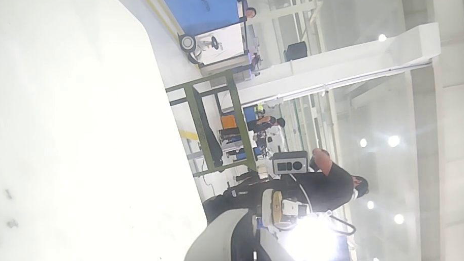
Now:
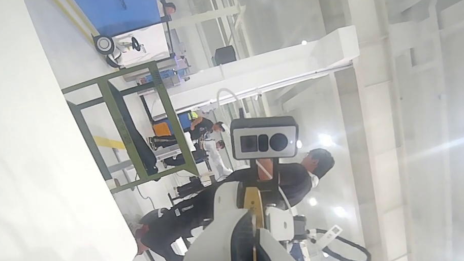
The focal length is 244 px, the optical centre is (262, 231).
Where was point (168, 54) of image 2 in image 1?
[242, 51]
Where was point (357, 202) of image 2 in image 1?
[419, 210]
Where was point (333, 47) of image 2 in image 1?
[412, 44]
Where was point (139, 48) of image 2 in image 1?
[217, 46]
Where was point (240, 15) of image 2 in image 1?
[316, 10]
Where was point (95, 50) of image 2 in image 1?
[179, 48]
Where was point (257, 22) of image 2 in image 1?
[336, 17]
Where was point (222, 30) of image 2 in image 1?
[298, 24]
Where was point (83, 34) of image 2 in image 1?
[171, 34]
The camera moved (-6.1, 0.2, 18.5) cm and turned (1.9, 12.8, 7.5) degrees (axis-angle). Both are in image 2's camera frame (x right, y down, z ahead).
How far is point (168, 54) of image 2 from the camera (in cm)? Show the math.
In image 1: (242, 51)
Lens distortion: too large to triangulate
Depth ~ 404.0 cm
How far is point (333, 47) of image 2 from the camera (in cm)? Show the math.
In image 1: (412, 44)
Lens distortion: too large to triangulate
Depth ~ 302.7 cm
